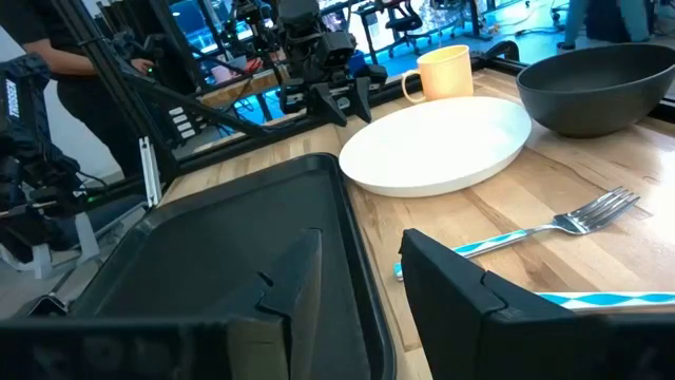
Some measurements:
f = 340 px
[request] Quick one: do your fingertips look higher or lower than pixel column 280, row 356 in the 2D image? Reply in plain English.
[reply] The fingertips are higher in the 2D image.
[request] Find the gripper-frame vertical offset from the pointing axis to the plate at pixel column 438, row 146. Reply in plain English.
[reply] Shift 60mm down.
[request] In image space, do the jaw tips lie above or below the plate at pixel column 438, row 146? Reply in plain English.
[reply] The jaw tips appear below the plate at pixel column 438, row 146 in the camera image.
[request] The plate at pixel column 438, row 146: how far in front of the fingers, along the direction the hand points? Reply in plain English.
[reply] About 393mm along the axis.
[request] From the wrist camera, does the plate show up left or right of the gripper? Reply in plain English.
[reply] That's right.
